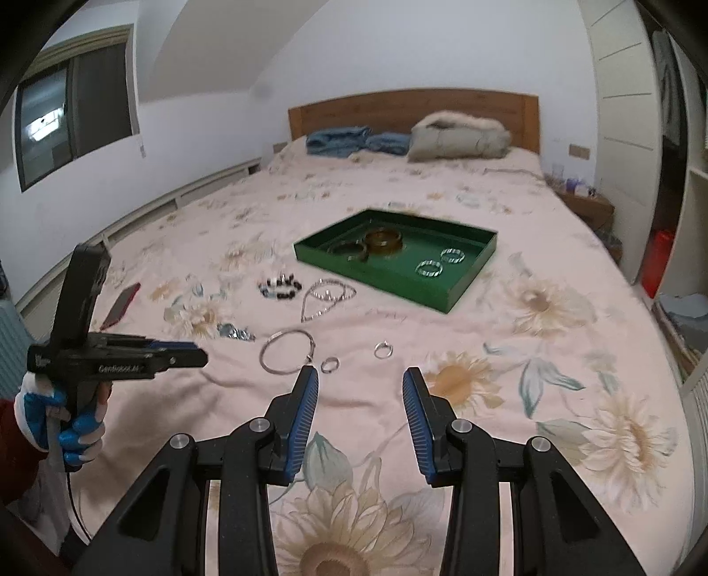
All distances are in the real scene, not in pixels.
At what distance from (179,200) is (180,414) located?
1984 millimetres

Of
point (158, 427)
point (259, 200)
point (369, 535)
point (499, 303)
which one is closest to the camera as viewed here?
point (369, 535)

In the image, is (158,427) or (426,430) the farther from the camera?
(158,427)

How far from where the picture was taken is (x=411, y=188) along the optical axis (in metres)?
0.831

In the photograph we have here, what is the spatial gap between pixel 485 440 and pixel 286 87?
8.301 feet

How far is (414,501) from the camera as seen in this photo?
158 mm

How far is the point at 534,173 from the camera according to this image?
1014mm

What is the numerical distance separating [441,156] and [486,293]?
3.853 feet

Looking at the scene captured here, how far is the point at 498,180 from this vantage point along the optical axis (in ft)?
3.052

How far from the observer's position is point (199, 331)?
34.7cm

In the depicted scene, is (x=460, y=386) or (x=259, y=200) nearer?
(x=460, y=386)

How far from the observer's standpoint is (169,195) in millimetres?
1505

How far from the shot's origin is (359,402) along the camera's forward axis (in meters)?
0.241

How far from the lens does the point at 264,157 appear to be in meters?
2.195

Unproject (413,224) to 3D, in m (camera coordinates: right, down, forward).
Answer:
(0.109, -0.161, 0.544)

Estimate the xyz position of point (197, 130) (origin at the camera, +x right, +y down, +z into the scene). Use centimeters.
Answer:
(-126.4, -132.4, 152.3)

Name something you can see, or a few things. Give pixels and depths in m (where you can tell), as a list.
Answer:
- green tray [460,288]: 0.336 m
- grey jacket [460,138]: 1.127 m
- silver watch [235,332]: 0.343 m
- red phone [122,306]
- silver bangle [288,352]
- beaded bracelet [280,286]

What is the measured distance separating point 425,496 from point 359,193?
0.842 meters
